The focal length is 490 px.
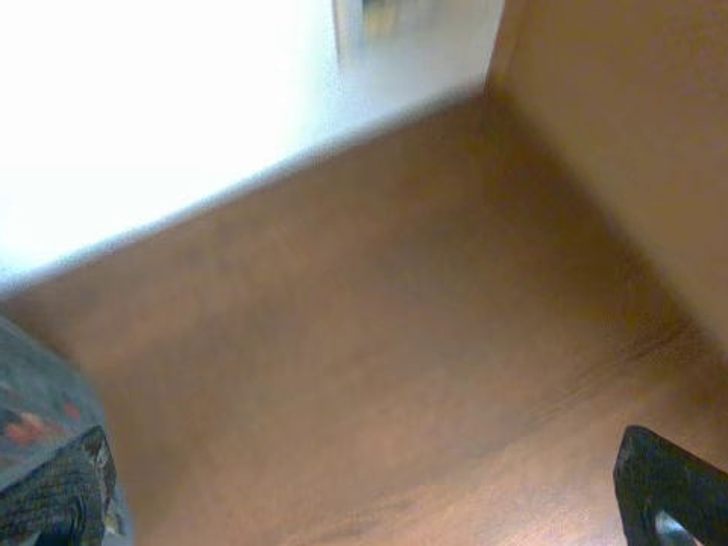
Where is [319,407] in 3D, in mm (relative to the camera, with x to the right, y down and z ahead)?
(-47, 141, 517)

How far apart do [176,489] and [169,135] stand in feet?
1.174

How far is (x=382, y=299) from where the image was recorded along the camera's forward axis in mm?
567

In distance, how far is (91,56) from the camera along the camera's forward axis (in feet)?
1.331

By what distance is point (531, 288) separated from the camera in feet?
1.863

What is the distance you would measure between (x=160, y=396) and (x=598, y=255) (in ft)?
1.717

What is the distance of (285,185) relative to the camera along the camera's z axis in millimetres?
633

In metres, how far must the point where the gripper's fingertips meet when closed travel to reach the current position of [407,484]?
0.430

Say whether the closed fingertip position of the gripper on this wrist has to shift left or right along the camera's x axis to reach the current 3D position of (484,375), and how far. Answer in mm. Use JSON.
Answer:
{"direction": "right", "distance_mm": 129}

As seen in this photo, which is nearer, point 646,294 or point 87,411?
point 87,411

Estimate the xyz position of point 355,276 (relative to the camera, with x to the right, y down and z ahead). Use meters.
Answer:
(-0.010, 0.004, 0.578)

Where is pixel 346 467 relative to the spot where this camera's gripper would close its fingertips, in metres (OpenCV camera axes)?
(-0.018, 0.161, 0.398)

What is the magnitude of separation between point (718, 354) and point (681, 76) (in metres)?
0.300

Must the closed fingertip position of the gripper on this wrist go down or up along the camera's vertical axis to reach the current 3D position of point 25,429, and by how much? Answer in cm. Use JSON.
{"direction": "down", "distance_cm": 7.4}

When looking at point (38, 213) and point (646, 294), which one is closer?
point (38, 213)

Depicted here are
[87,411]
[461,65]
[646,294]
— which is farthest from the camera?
[461,65]

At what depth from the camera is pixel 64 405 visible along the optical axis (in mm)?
424

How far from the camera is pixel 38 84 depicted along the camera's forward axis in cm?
40.3

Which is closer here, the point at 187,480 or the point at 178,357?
the point at 187,480

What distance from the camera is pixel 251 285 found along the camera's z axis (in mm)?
576

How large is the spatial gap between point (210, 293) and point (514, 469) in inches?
15.00

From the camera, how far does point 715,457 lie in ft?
1.605

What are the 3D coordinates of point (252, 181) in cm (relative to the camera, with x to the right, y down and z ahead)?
(-14.3, -11.8, 63.2)

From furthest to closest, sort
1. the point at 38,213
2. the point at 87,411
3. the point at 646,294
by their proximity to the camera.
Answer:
the point at 646,294 → the point at 38,213 → the point at 87,411

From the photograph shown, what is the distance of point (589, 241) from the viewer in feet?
1.941

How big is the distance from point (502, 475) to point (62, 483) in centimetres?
47.8

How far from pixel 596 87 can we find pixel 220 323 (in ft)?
1.618
